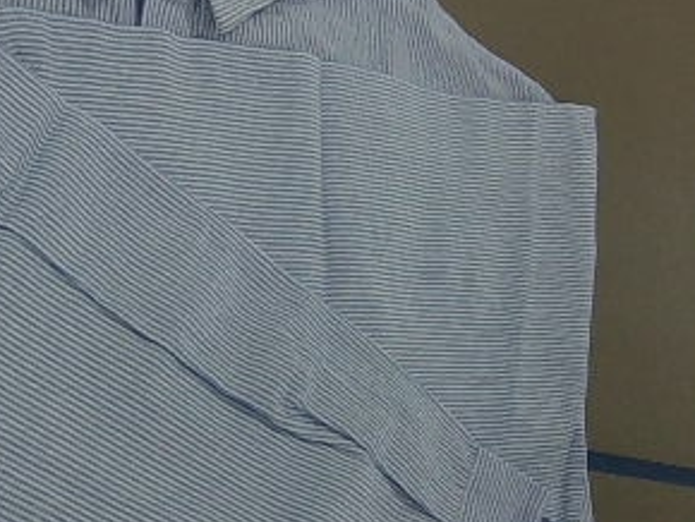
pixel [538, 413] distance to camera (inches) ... 22
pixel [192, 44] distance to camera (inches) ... 18
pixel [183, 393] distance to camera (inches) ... 16
